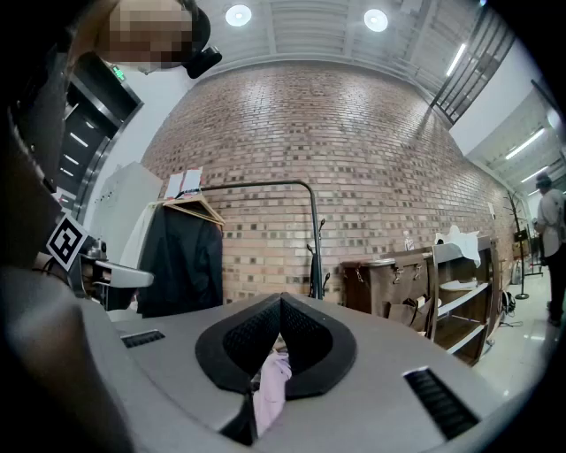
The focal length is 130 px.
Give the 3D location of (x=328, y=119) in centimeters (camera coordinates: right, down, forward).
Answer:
(52.6, -123.2, 125.8)

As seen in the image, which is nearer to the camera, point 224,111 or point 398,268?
point 398,268

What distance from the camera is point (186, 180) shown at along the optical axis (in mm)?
1168

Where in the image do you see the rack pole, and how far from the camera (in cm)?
[317, 258], 66.2 cm

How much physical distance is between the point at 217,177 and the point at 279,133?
30.76 inches

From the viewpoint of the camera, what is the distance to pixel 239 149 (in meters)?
1.21

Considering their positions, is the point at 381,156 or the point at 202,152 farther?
the point at 202,152

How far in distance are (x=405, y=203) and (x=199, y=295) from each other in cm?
175.6

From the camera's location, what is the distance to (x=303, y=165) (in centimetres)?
109.4

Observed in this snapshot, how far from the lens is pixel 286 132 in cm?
122.3

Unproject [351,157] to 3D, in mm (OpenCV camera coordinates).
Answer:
(639, -631, 1088)

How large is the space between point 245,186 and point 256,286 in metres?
0.68

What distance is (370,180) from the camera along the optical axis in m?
1.01

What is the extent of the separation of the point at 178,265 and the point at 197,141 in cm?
153.1

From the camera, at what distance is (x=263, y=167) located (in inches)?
43.94

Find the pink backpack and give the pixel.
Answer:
(272, 386)

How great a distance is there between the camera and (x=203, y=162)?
120.9cm

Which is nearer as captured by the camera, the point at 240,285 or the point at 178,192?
the point at 240,285

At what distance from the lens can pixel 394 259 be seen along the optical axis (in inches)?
16.65
